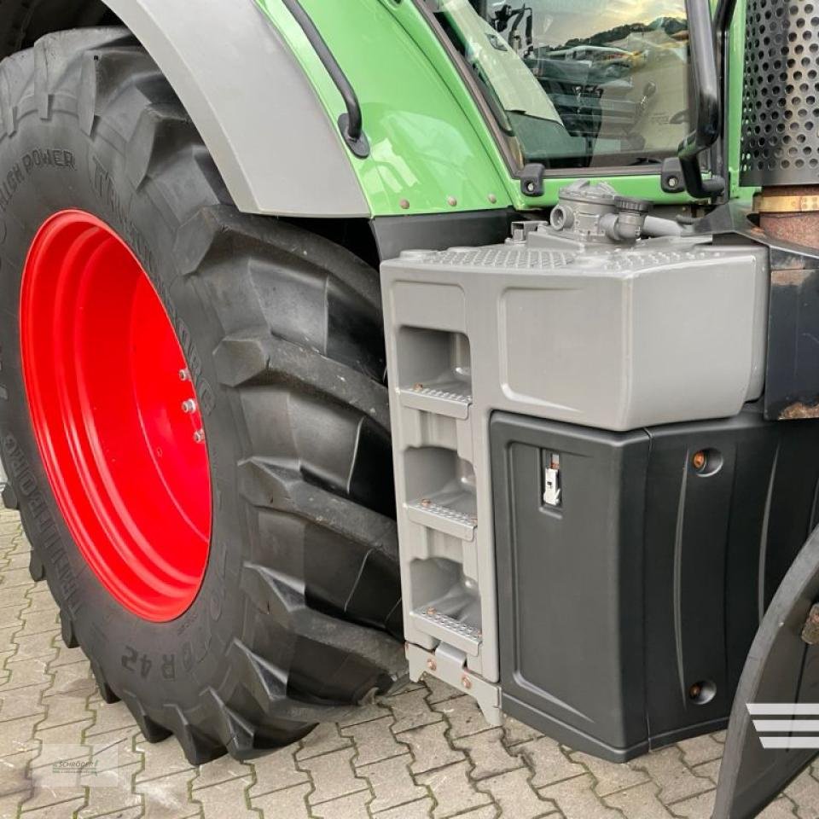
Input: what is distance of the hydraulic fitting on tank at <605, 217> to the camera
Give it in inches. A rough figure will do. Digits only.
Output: 108
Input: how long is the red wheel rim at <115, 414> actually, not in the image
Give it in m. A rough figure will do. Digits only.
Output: 1.20
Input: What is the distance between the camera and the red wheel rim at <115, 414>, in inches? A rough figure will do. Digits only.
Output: 161
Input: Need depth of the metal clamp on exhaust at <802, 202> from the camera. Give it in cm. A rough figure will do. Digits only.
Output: 258
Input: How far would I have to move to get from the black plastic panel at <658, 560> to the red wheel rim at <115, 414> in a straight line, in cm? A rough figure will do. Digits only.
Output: 212
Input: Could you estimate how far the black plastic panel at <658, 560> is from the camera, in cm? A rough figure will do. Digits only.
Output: 258
